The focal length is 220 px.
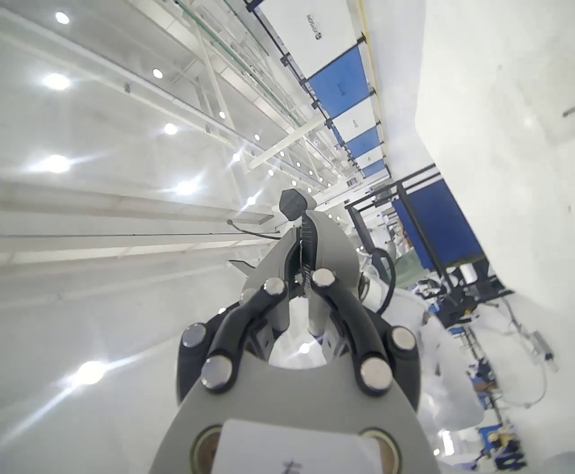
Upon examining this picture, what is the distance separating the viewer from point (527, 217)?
0.36 meters

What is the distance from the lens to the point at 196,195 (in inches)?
202.98

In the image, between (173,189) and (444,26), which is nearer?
(444,26)

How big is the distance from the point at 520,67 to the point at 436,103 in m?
0.30

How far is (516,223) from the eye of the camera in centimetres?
40.9

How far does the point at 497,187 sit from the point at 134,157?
556.7 cm

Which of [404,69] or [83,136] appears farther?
[83,136]

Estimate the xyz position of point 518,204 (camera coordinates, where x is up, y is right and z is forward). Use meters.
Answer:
(0.049, 0.398, 0.375)

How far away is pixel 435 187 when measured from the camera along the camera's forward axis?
1499 millimetres

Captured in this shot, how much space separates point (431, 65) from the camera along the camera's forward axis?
1.403 feet

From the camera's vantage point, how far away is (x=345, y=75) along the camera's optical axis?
372.8cm

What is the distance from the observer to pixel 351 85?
13.103 feet

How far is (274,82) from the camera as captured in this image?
5.65 meters

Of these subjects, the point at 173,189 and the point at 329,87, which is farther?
the point at 173,189

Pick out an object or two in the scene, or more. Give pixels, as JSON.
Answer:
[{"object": "ribbed strip", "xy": [307, 256]}]

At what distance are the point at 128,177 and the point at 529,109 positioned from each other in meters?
5.51

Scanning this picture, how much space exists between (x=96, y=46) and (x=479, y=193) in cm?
639.4

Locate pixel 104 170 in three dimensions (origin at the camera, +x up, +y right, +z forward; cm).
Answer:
(118.9, -376.6, 390.1)
